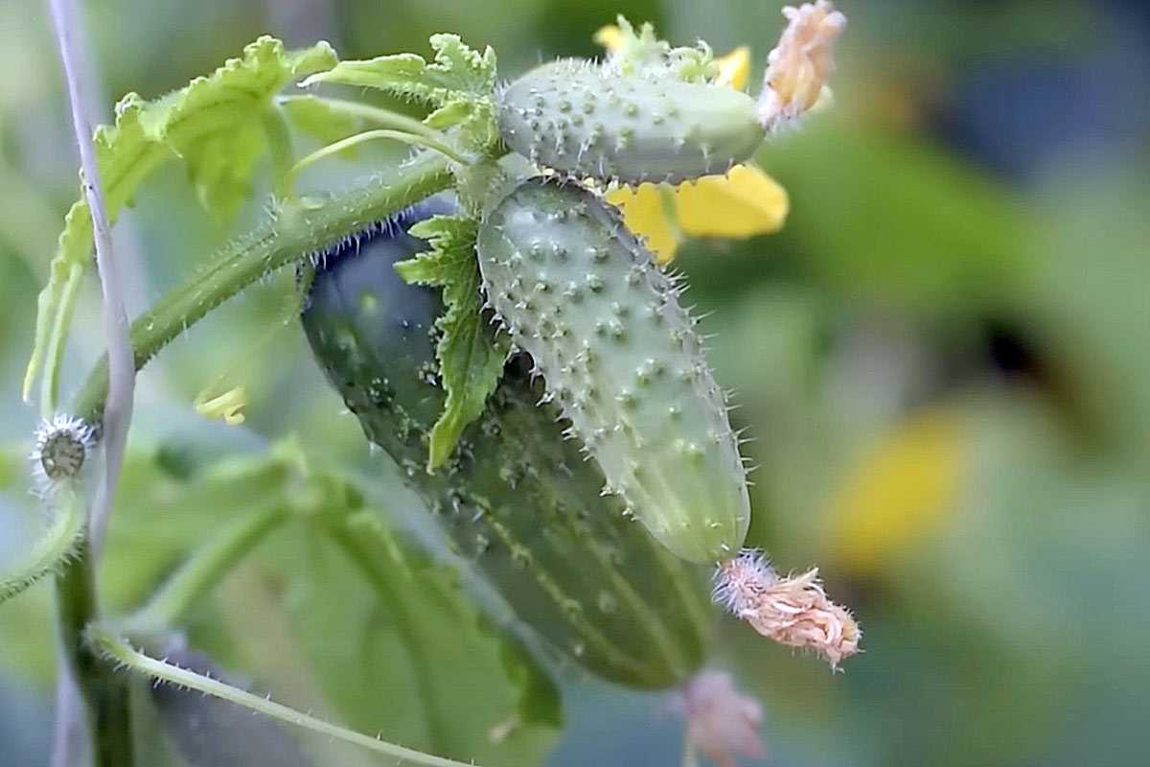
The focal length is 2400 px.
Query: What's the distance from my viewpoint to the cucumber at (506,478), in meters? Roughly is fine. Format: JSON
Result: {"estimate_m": 0.41}
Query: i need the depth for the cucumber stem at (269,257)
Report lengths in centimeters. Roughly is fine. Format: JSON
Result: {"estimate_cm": 39}
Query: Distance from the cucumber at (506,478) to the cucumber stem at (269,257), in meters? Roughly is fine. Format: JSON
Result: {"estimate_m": 0.06}
